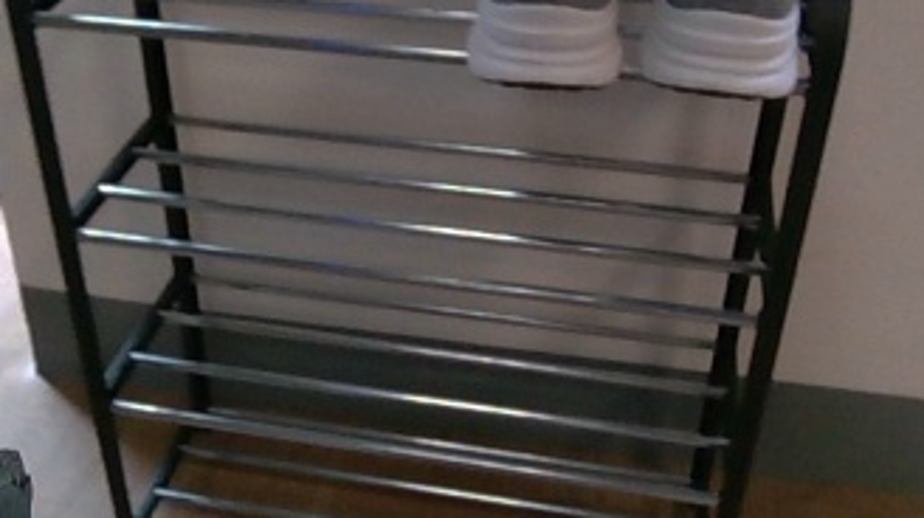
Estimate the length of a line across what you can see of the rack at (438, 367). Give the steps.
Physical size: about 51.2 cm
Edge pixels: (58, 241), (789, 284)
Apparent size = sqrt((789 - 58)^2 + (284 - 241)^2) = 732 px
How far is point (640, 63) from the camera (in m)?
0.620
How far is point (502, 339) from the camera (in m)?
1.042
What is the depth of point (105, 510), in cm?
99.8
